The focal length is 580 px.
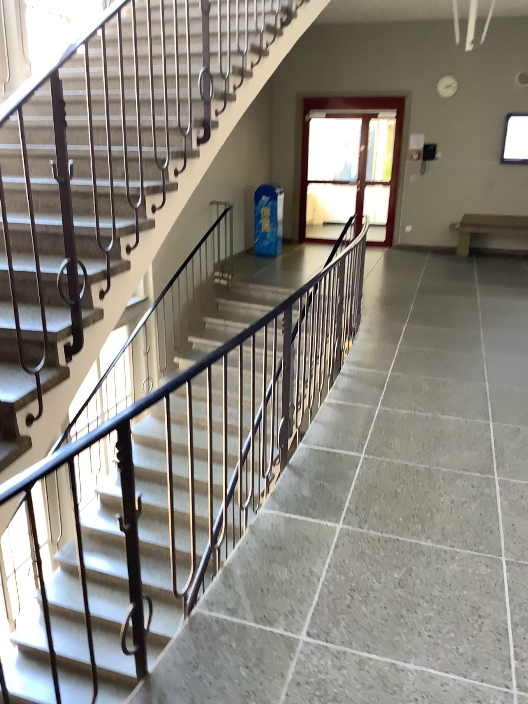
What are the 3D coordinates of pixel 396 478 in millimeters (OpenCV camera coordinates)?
(686, 692, 3016)

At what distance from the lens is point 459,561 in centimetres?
241

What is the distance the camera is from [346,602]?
219cm

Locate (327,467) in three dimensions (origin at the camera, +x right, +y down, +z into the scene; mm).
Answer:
(343, 658, 3121)

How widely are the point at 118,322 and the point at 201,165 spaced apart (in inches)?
48.3

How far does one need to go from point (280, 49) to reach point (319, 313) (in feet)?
7.43

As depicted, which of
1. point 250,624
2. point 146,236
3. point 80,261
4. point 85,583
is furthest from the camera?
point 146,236

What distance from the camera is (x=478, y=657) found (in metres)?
1.96

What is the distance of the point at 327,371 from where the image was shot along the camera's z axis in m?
3.75

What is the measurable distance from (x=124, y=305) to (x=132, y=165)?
2.71ft

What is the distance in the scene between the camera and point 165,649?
1.95m

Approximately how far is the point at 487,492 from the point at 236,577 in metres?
1.35

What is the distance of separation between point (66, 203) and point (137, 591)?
1330mm

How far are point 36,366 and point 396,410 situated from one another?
96.7 inches

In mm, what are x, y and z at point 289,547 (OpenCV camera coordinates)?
(110, 864, 2490)

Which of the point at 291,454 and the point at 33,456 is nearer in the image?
the point at 33,456

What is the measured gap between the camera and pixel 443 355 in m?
4.89

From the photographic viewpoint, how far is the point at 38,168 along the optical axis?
305 cm

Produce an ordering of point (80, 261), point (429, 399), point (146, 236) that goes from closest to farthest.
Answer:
point (80, 261) < point (146, 236) < point (429, 399)

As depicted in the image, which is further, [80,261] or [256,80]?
[256,80]

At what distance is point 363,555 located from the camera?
8.01 ft

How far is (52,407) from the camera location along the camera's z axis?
7.37 ft

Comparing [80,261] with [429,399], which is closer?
[80,261]
